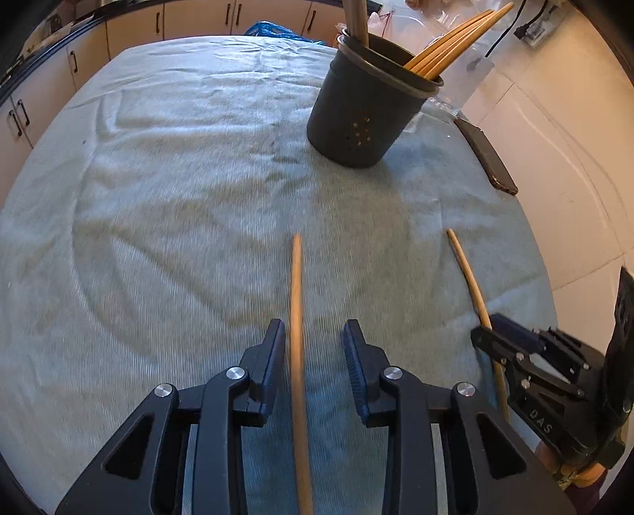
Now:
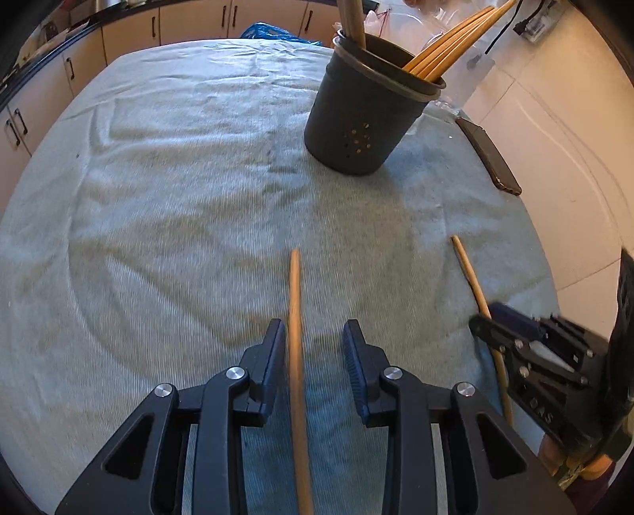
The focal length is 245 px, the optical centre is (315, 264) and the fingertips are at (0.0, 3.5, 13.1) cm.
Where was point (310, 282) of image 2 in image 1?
[310, 266]
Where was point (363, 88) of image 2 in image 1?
[365, 85]
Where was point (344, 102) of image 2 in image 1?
[347, 97]
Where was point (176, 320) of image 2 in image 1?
[178, 298]
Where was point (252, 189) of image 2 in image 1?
[256, 177]
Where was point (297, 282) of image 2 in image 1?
[299, 268]
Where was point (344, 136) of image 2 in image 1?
[346, 130]
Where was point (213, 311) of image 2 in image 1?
[216, 291]
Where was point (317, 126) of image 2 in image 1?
[320, 121]
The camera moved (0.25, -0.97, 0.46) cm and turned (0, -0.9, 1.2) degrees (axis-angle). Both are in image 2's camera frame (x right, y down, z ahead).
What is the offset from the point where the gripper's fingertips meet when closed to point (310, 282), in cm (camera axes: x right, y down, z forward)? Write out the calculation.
Same point in image 1: (310, 266)
Lens distortion: small
Without the rotation = (310, 266) rotated by (0, 0.9, -1.2) degrees = (314, 266)
Disparity in y = 266 - 282 = -16 px
Pixels from centre = 266 - 264 = 2 px
Depth = (focal length × move down - pixels from centre × move ahead) / disparity = (245 × (-0.97) - 2 × 0.46) / (-16) = (-237.65 - 0.92) / (-16) = -238.57 / (-16) = 14.9 cm
Right of the camera = (x - centre x) × depth / focal length = (310 - 315) × 14.9 / 245 = -0.3 cm
Down from the camera = (y - centre y) × depth / focal length = (282 - 264) × 14.9 / 245 = 1.1 cm
Offset = (right, down, depth) - fingertips = (-0.3, 1.1, 14.9) - (0.0, 3.5, 13.1) = (-0.3, -2.4, 1.8) cm
Between the fingers? no
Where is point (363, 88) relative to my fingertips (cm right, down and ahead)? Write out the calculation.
Same point in image 1: (365, 85)
Lens distortion: too large to triangulate
Depth ≈ 11.6 cm
Right of the camera ≈ 2.9 cm
Down from the camera ≈ -10.5 cm
Offset = (right, down, depth) - fingertips = (2.9, -10.5, 11.6) - (0.0, 3.5, 13.1) = (2.9, -14.0, -1.5) cm
Between the fingers? no
